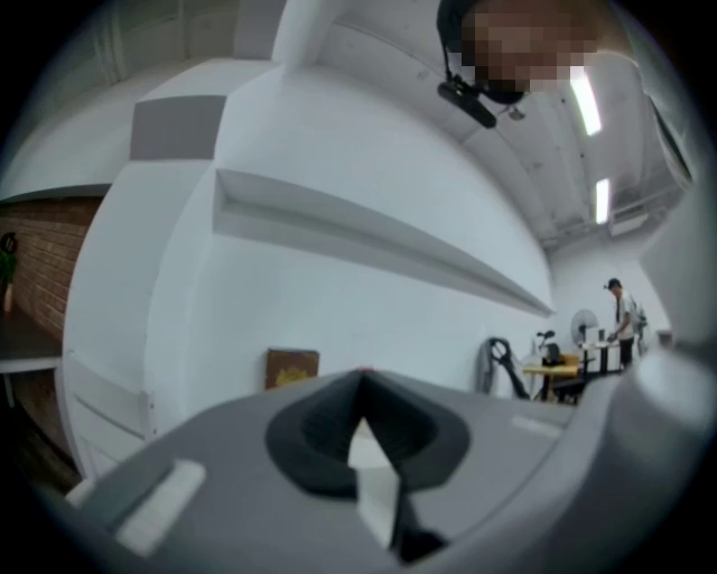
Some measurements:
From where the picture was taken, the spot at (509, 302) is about 129.7 centimeters away.
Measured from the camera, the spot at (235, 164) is 38.5 centimeters away.
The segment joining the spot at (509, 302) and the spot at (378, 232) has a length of 152.0 centimeters.
